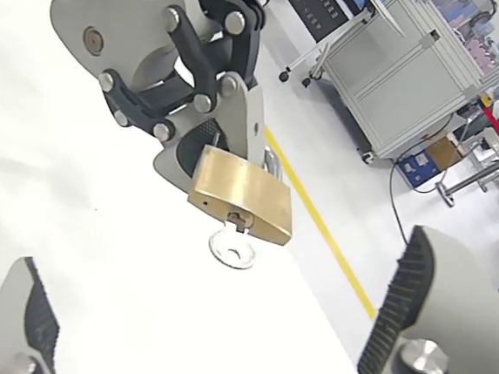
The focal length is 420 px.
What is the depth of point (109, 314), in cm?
34.1
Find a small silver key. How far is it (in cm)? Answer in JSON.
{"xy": [235, 248], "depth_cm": 47.8}
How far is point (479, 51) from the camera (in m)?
2.755
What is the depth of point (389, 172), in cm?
338.7
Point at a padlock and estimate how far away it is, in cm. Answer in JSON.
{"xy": [243, 203], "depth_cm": 16.8}
